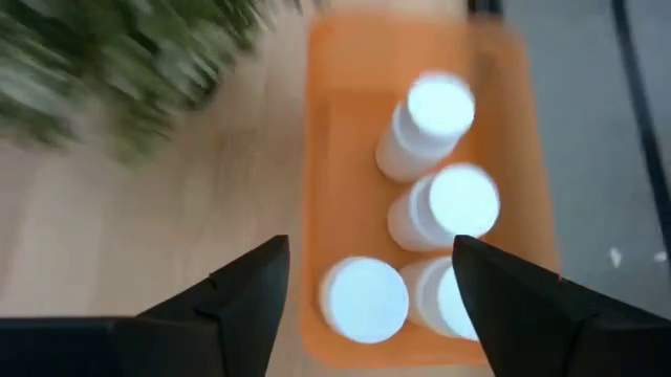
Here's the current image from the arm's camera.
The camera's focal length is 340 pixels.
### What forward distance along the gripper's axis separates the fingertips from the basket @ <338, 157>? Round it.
14 cm

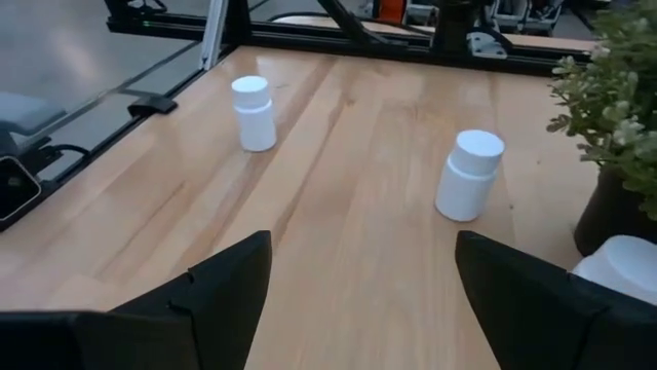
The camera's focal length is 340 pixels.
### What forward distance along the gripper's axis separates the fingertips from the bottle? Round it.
15 cm

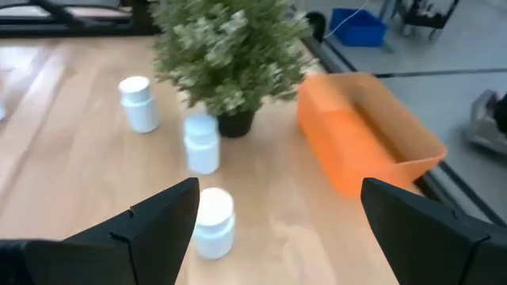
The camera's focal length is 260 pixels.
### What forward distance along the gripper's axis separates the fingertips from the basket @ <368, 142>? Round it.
27 cm

